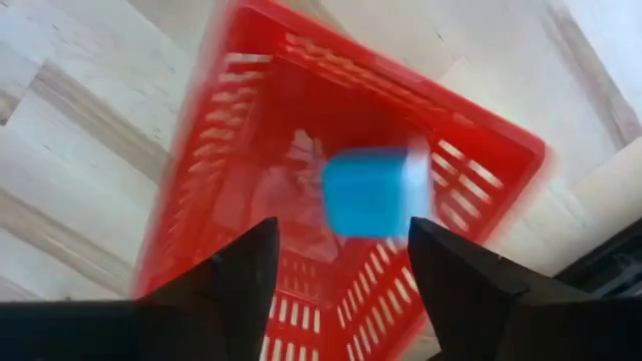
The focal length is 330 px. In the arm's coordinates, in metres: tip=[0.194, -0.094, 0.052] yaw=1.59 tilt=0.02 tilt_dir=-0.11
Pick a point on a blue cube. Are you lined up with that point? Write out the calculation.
Blue cube: at (374, 194)
Going straight down, the gripper lands at: (344, 195)
Error right in the picture ≈ 0.012 m
Error up in the picture ≈ 0.002 m
Picture right, in the arm's axes = (cos(yaw), sin(yaw)) = (cos(1.59), sin(1.59)) = (-0.019, 1.000)
Picture up, in the arm's axes = (-sin(yaw), cos(yaw)) = (-1.000, -0.019)
Move = error right × picture right + error up × picture up = 0.012 × (-0.019, 1.000) + 0.002 × (-1.000, -0.019) = (-0.002, 0.012) m
Target = tip + move = (0.194, -0.094) + (-0.002, 0.012) = (0.192, -0.082) m
Length of the move = √((-0.002)² + 0.012²) = 0.012 m
Lined up (within 0.02 m)? 0.012 < 0.02, so yes
